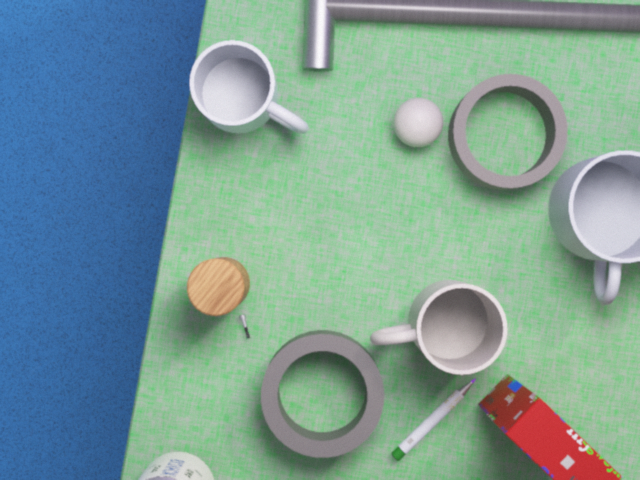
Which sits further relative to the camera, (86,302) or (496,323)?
(86,302)

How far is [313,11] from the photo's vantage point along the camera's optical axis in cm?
107.7

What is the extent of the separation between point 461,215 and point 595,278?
12.7 cm

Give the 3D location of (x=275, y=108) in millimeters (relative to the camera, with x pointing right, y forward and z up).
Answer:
(-37, 1030, 108)

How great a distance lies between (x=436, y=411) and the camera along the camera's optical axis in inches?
43.09

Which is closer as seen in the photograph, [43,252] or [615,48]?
[615,48]

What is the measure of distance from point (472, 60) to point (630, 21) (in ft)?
0.454

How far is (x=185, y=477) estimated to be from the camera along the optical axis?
100.5 cm

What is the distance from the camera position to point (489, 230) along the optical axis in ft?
3.617

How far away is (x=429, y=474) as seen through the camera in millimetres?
1103

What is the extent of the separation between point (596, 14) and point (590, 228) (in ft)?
0.607

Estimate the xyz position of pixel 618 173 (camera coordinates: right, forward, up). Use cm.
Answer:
(26.2, 109.8, 5.8)

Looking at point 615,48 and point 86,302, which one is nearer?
point 615,48

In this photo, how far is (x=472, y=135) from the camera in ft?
3.616

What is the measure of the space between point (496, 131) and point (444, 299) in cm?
15.5

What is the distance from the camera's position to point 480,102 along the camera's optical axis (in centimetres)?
110.2

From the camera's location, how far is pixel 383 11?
3.535ft

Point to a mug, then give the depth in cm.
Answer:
(600, 215), 109.8 cm
